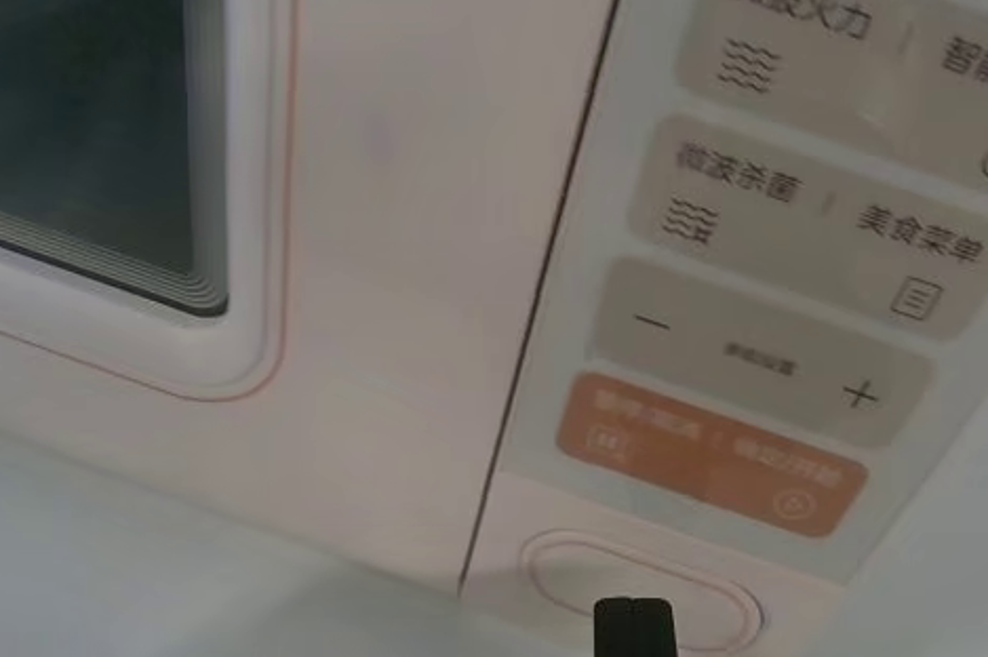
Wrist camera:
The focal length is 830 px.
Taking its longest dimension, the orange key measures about 6 cm.
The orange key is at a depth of 16 cm.
